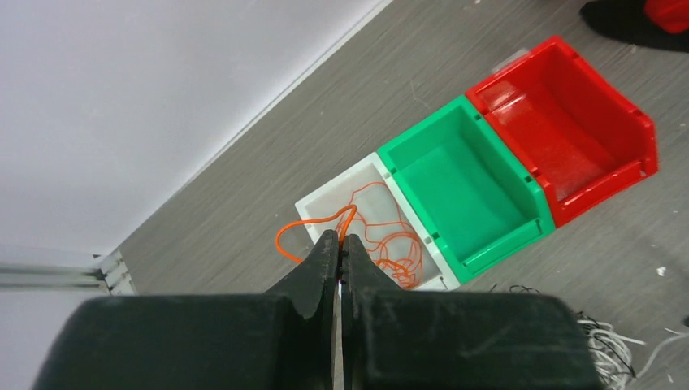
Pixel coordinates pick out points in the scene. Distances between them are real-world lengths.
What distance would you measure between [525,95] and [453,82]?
96mm

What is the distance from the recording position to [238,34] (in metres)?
0.48

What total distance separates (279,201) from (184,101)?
19.7 cm

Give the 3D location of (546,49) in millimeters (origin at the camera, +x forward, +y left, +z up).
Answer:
(395, -230, 167)

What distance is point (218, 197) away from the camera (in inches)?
22.66

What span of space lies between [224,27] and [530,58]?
37.9 centimetres

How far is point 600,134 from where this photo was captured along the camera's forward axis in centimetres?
40.8

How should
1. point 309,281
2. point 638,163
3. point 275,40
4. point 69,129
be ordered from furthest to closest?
point 275,40 > point 69,129 > point 638,163 > point 309,281

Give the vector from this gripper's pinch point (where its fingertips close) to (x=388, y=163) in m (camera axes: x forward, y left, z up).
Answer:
(0.264, -0.055, 0.057)

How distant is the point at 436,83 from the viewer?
50.6cm

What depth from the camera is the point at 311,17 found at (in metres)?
0.52

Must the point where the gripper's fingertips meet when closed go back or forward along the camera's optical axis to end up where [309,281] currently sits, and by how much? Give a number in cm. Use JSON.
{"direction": "back", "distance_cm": 5.9}

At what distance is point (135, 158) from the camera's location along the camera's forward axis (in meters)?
0.52

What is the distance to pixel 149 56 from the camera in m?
0.43

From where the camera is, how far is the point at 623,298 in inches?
14.87

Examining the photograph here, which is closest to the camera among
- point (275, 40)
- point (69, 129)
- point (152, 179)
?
point (69, 129)

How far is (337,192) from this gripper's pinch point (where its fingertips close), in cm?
29.6

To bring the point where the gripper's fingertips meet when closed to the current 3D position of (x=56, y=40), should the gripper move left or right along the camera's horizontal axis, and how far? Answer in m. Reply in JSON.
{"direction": "left", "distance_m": 0.297}

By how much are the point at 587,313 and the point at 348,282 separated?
41.3cm

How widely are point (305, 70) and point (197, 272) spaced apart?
14.61 inches

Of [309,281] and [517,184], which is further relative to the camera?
[517,184]

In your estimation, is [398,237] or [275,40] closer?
[398,237]

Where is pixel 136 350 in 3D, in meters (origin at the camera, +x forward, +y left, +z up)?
(0.032, 0.019, -0.014)

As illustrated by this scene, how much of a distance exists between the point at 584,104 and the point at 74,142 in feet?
2.06

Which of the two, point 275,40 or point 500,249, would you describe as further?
point 275,40

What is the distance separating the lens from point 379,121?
519 mm

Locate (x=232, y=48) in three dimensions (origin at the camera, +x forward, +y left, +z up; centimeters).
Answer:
(48.5, 15.5, 20.7)
